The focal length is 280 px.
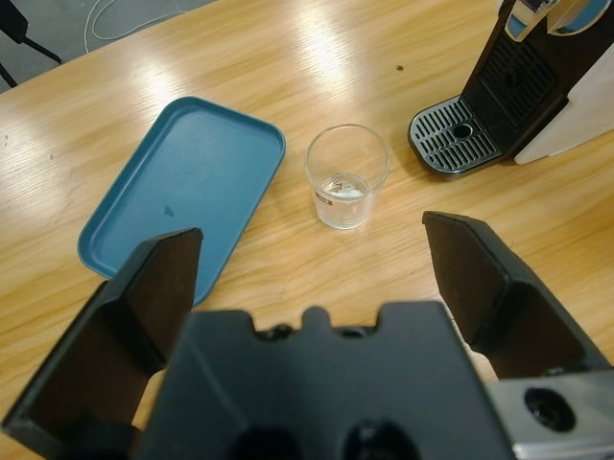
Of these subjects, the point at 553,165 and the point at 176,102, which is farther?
the point at 176,102

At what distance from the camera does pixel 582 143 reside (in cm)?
31.5

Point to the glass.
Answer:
[347, 177]

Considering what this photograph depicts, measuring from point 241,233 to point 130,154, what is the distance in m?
0.19

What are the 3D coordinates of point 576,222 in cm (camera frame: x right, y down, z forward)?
(27.4, -2.7, 29.2)

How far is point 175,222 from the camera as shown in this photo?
327 mm

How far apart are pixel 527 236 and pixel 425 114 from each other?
6.56 inches

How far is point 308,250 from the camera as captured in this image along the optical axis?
30.7 cm

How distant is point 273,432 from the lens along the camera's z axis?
0.04 metres

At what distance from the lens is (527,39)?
8.41 inches

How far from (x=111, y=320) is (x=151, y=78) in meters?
0.44

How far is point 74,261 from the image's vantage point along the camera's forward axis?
0.33 meters

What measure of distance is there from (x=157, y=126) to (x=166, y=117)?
1.6cm

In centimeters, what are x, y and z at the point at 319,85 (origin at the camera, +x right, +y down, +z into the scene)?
(0.8, -20.8, 36.4)

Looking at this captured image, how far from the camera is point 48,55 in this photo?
4.611 feet

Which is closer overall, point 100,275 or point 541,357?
point 541,357

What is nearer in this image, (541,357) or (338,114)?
(541,357)

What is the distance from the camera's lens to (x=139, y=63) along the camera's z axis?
397mm
